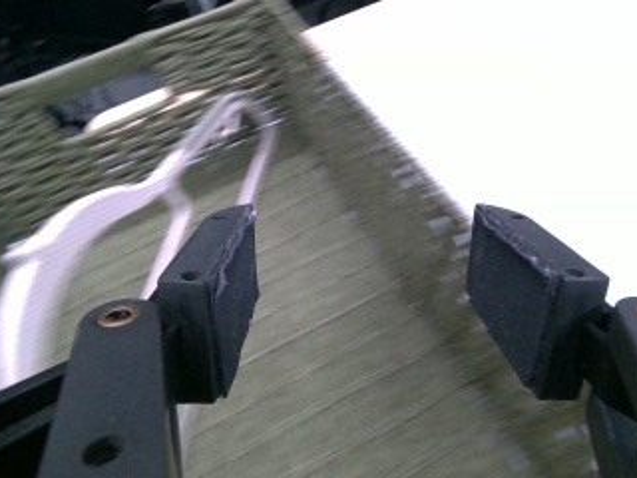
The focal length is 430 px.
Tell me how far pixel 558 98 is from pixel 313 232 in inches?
9.76

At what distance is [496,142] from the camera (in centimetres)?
34.6

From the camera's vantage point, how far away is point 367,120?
0.220 m

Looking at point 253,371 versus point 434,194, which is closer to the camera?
point 434,194

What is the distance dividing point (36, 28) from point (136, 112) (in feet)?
5.353

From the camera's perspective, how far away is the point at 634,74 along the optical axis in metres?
0.372

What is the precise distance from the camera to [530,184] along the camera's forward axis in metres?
0.317

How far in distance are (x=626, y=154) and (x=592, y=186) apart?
0.152 feet

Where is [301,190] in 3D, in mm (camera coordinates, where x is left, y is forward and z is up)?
(13, 341, 38)

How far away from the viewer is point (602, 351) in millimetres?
71

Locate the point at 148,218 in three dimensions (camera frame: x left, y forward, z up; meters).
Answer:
(0.134, 0.346, 0.017)

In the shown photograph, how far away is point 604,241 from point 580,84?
17.1cm

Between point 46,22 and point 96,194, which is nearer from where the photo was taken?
point 96,194

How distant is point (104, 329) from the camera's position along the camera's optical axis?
0.234ft

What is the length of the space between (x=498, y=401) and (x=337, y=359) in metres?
0.092

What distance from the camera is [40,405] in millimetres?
70

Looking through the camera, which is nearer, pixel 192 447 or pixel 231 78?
pixel 192 447

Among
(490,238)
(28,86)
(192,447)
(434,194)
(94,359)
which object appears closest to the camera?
(94,359)

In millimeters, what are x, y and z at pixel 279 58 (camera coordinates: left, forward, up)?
(29, 329, 138)

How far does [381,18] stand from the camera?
486 mm

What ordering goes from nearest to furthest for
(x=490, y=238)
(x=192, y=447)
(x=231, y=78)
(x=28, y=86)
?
1. (x=490, y=238)
2. (x=192, y=447)
3. (x=28, y=86)
4. (x=231, y=78)

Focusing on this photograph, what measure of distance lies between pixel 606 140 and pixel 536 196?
0.283 feet

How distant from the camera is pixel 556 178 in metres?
0.317
